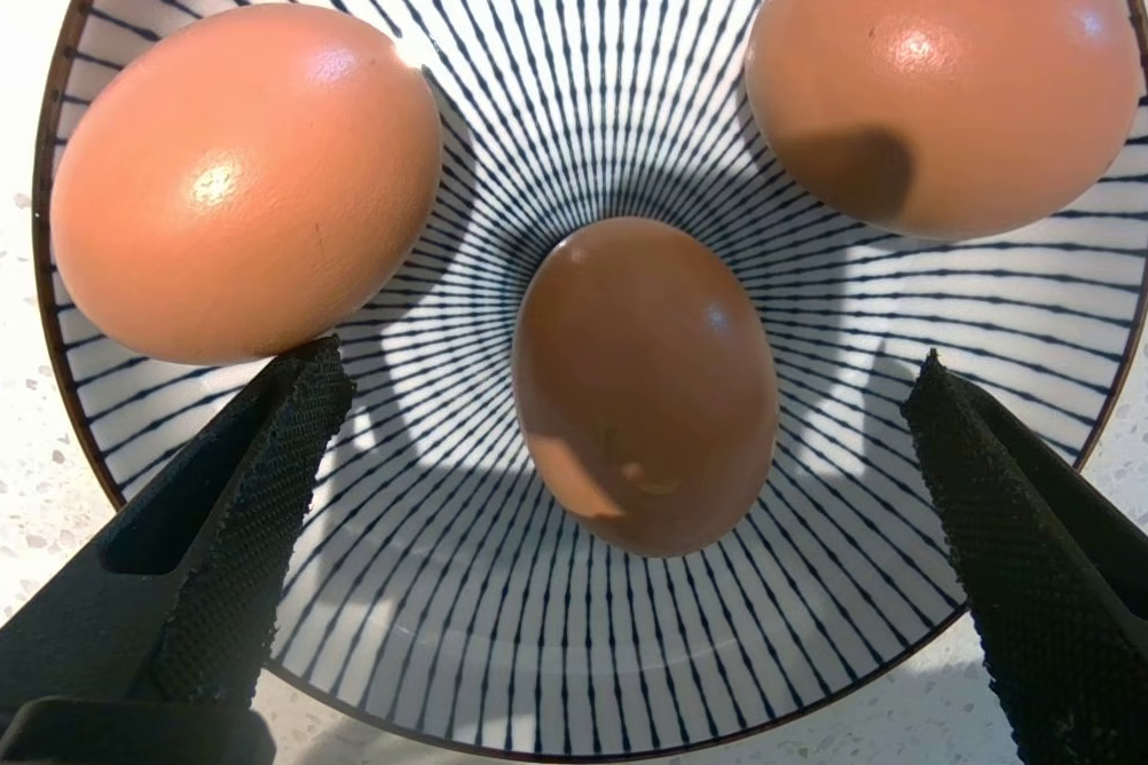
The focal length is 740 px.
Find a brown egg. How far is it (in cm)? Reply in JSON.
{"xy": [250, 167], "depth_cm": 9.1}
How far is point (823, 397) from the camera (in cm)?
15.7
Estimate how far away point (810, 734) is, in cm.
19.8
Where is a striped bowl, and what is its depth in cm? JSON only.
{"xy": [525, 645], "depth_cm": 16.1}
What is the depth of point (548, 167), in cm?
13.9
